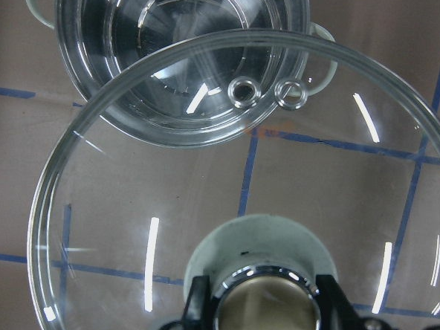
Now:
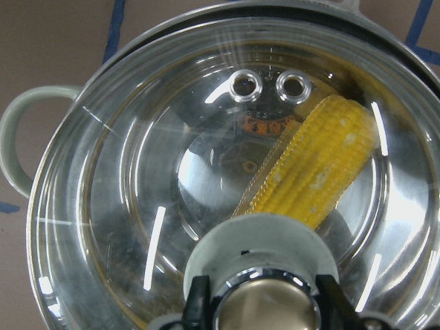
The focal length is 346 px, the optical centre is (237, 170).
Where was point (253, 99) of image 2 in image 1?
out of view
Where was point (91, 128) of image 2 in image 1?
out of view
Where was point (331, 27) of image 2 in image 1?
out of view
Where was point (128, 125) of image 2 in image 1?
out of view
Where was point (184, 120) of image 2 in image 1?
out of view
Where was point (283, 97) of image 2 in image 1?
out of view
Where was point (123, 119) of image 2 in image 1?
out of view
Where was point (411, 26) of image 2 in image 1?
out of view
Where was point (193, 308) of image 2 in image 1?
on the gripper
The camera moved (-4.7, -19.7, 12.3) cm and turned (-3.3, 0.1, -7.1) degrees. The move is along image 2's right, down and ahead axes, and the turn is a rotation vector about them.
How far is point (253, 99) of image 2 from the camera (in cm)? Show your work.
Match in image 1: out of view, so can't triangulate
Estimated depth ≈ 23.4 cm
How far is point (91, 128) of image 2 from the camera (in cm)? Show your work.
Match in image 1: out of view, so can't triangulate
Estimated depth ≈ 18.9 cm
